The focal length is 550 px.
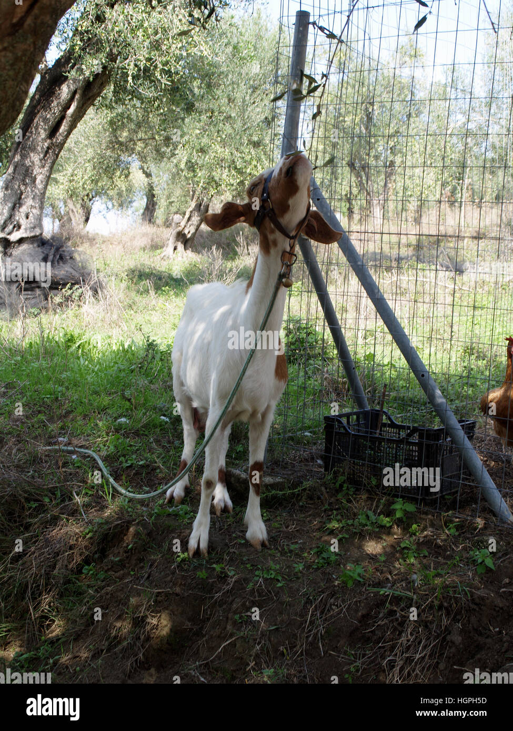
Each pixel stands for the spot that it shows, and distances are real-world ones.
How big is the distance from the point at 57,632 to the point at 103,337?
4.37 metres

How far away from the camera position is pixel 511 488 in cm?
390

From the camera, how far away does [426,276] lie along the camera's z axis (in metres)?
9.34

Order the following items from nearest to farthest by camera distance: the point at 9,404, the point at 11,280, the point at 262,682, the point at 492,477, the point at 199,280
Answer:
the point at 262,682 → the point at 492,477 → the point at 9,404 → the point at 11,280 → the point at 199,280

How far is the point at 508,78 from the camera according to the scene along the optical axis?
4.88 meters

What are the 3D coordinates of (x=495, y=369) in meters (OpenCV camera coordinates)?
(2.63, 0.04, 6.01)

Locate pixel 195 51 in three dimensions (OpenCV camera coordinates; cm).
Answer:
(-104, -539, 938)

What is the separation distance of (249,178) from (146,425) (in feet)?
34.4

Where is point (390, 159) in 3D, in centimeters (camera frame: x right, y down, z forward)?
(123, -189, 503)

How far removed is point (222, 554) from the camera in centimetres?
339

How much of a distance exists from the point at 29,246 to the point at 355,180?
6.85 m

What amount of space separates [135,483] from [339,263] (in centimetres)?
227

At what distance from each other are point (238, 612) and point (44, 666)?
44.5 inches

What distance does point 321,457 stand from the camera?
14.8ft

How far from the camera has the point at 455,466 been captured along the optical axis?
12.7 feet

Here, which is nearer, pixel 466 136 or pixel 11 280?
pixel 466 136

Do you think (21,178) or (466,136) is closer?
(466,136)

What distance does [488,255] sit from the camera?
9.05 metres

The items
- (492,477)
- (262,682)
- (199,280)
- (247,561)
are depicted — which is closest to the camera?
(262,682)

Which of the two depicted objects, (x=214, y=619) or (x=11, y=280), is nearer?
(x=214, y=619)

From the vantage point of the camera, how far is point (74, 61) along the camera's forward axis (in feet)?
29.2

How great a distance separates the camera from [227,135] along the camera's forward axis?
13.3 m
